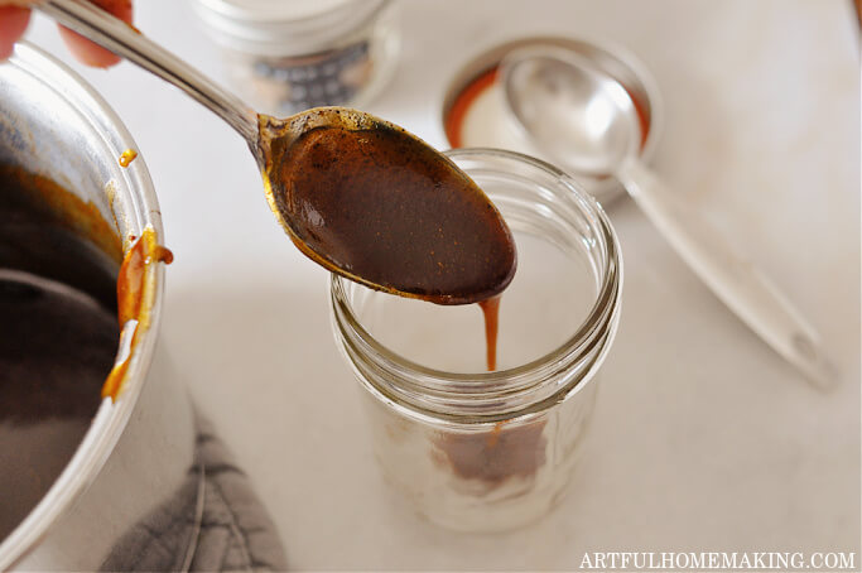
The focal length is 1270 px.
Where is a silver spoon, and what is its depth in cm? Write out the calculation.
Pixel: (614, 149)
Edge pixels: (515, 51), (831, 381)
Size in the image = sqrt((831 - 515)^2 + (381 - 51)^2) = 457 px
Actual size ≈ 14.3 cm
Distance = focal length * actual size / size in the image = 1270 * 14.3 / 457 = 39.7 cm
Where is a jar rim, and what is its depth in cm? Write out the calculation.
Pixel: (518, 372)
Edge pixels: (354, 365), (621, 261)
Size in the image = sqrt((621 - 354)^2 + (365 - 261)^2) = 287 px
Actual size ≈ 6.6 cm
Distance = focal length * actual size / size in the image = 1270 * 6.6 / 287 = 29.2 cm
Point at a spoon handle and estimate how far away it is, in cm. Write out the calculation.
Pixel: (731, 277)
Edge pixels: (622, 168), (832, 383)
Size in the image = sqrt((832 - 622)^2 + (383 - 168)^2) = 301 px
Actual size ≈ 8.6 cm
Distance = focal length * actual size / size in the image = 1270 * 8.6 / 301 = 36.3 cm
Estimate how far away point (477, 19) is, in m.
0.434
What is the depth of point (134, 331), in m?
0.277
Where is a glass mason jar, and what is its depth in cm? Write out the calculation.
Pixel: (539, 357)
Edge pixels: (429, 516), (566, 176)
Size in the image = sqrt((566 - 429)^2 + (516 - 176)^2) = 367 px
Actual size ≈ 9.4 cm
Distance = focal length * actual size / size in the image = 1270 * 9.4 / 367 = 32.5 cm
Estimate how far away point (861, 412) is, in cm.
35.5
